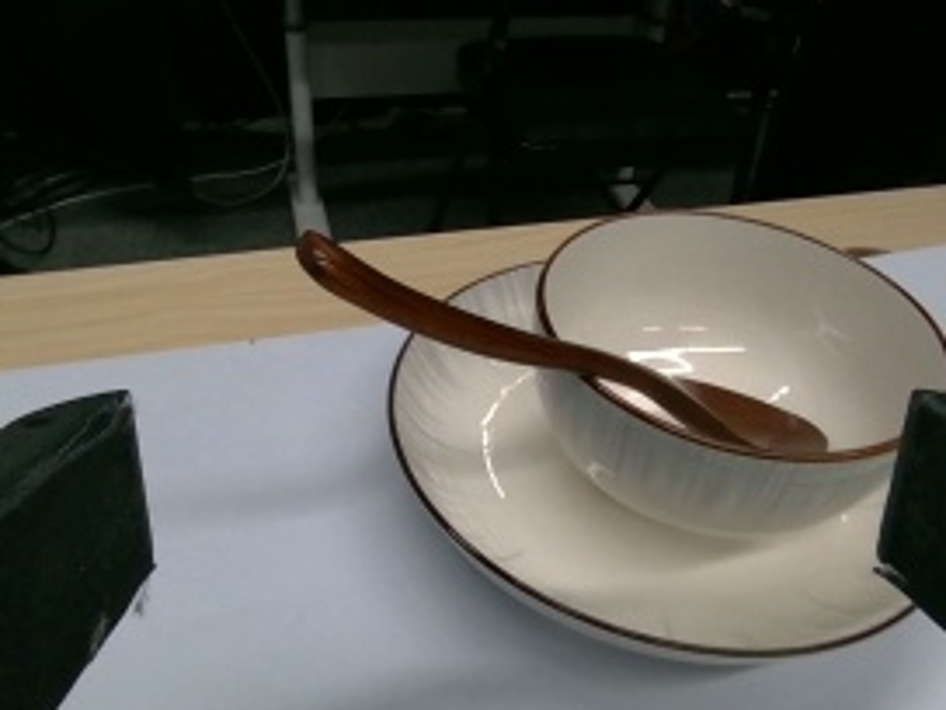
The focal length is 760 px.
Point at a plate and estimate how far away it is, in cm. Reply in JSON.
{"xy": [679, 596], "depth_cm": 22.2}
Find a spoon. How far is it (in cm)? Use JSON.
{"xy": [711, 419], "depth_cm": 20.3}
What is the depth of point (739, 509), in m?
0.19
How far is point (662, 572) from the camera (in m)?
0.23
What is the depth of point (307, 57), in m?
1.44
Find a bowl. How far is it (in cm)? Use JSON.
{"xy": [714, 297], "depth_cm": 25.5}
